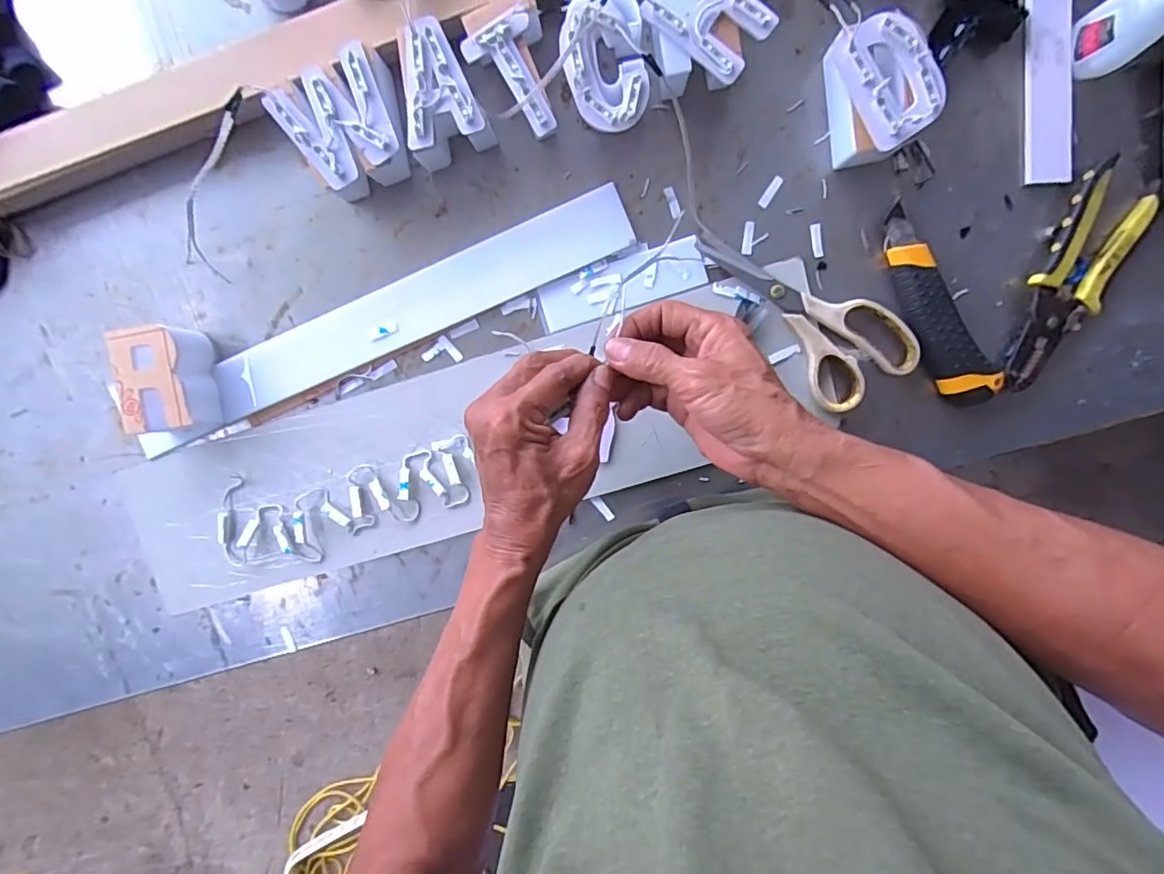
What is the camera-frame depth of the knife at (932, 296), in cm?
44.7
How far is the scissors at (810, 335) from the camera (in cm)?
45.4
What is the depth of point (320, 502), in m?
0.490
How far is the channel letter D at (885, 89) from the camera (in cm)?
41.8
